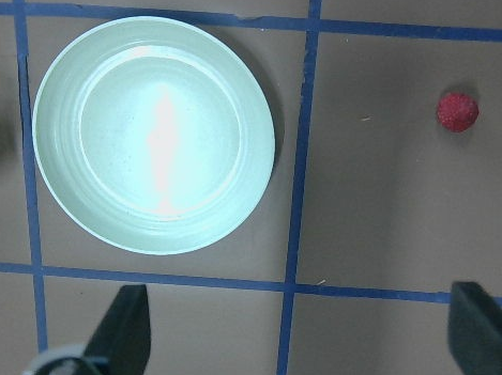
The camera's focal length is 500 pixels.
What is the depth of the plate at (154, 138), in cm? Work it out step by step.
Real size ≈ 19.3 cm
Edge pixels: (33, 135), (273, 135)
Apparent size = 273 - 33 = 240 px
Distance from the camera = focal length × real size / apparent size = 500 × 19.3 / 240 = 40.2 cm
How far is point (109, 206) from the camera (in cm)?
43.3
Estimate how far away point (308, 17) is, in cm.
39.3
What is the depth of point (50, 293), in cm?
47.3
